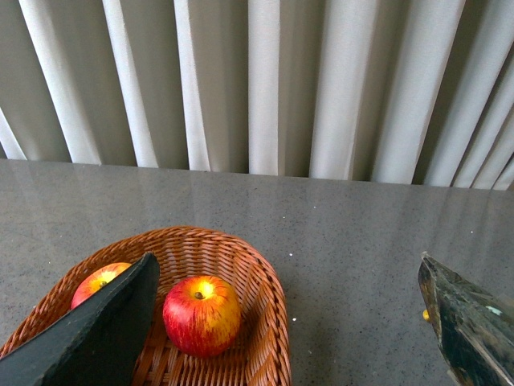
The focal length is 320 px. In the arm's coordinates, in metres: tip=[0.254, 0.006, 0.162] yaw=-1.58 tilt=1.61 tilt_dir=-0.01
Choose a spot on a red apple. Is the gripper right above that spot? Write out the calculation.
Red apple: at (201, 314)
Spot straight below the gripper: below the picture
Error right in the picture ≈ -0.053 m
Error up in the picture ≈ 0.121 m
Picture right, in the arm's axes = (cos(yaw), sin(yaw)) = (cos(-1.58), sin(-1.58)) = (-0.009, -1.000)
Picture up, in the arm's axes = (-sin(yaw), cos(yaw)) = (1.000, -0.009)
Move = error right × picture right + error up × picture up = -0.053 × (-0.009, -1.000) + 0.121 × (1.000, -0.009) = (0.121, 0.052) m
Target = tip + move = (0.254, 0.006) + (0.121, 0.052) = (0.375, 0.058) m
Length of the move = √(0.121² + 0.052²) = 0.132 m
Lined up (within 0.02 m)? 0.132 ≥ 0.02, so no
